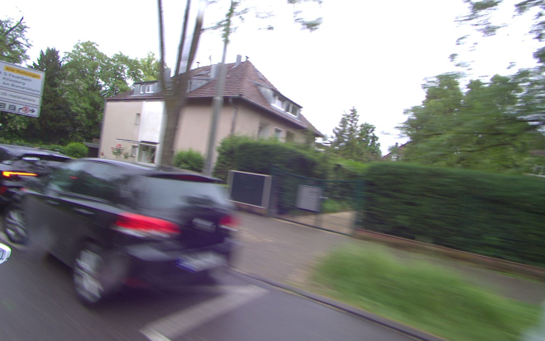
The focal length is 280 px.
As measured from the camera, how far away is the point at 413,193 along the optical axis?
7.25 m

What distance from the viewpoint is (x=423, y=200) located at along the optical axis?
7115mm

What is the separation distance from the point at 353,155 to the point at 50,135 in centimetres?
3358

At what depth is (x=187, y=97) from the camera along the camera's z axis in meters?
7.16

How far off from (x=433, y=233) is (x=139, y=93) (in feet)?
83.7

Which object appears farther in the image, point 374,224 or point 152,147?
point 152,147

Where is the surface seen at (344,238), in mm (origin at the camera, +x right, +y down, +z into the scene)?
(1965, 1606, 7803)

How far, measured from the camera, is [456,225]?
6.82 meters

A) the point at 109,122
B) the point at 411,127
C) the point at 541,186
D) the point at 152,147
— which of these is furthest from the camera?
the point at 109,122

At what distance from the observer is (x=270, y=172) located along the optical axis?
33.4ft

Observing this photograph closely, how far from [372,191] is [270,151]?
3937mm

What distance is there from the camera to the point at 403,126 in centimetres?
1155

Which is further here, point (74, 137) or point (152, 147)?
point (74, 137)

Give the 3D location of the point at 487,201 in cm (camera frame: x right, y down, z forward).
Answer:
(497, 51, 650)

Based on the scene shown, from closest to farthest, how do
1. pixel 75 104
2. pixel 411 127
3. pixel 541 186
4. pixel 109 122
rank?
pixel 541 186 < pixel 411 127 < pixel 109 122 < pixel 75 104

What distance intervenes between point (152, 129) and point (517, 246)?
22541 millimetres

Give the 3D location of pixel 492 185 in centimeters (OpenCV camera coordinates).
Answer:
(501, 16, 641)

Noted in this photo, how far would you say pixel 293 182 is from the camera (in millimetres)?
10178

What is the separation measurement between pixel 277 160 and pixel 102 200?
734 centimetres

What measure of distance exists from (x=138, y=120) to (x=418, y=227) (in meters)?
23.2

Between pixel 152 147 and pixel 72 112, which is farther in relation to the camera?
pixel 72 112

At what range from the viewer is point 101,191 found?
3.18 metres

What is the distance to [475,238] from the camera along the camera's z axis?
6661 millimetres
